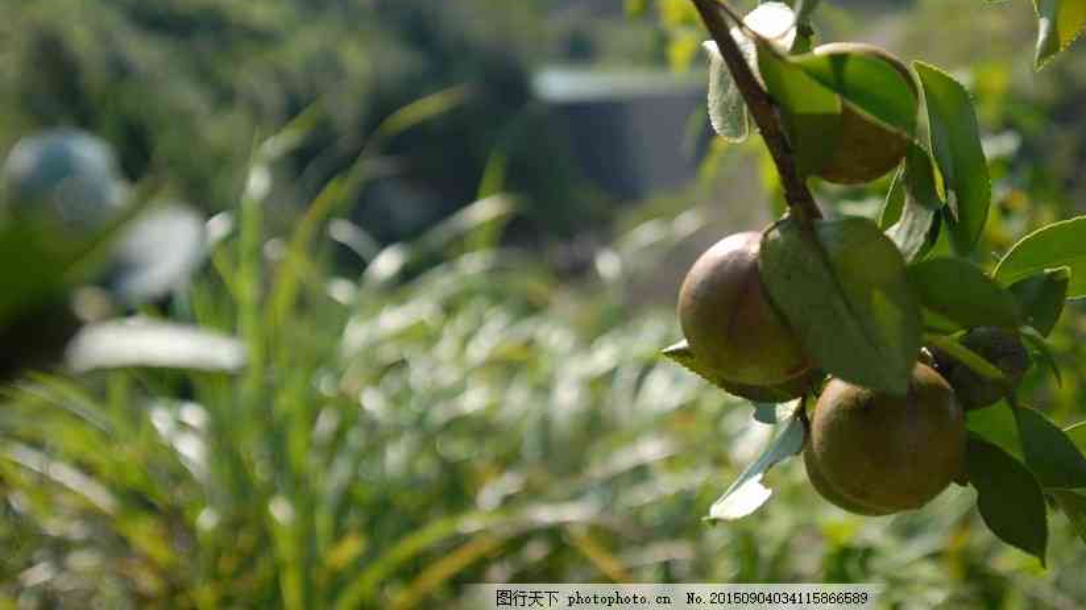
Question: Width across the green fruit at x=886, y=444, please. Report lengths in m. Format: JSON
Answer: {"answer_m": 0.037}

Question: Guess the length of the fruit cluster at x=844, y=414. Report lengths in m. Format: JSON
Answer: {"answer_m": 0.073}

